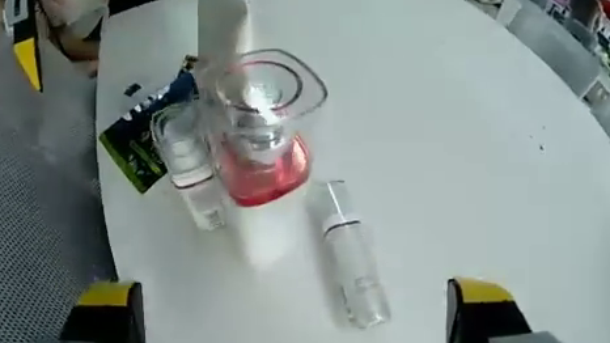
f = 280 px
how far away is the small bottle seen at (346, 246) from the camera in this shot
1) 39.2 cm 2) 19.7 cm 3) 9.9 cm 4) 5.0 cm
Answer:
2
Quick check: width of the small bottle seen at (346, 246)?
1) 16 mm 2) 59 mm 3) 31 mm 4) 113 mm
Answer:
3
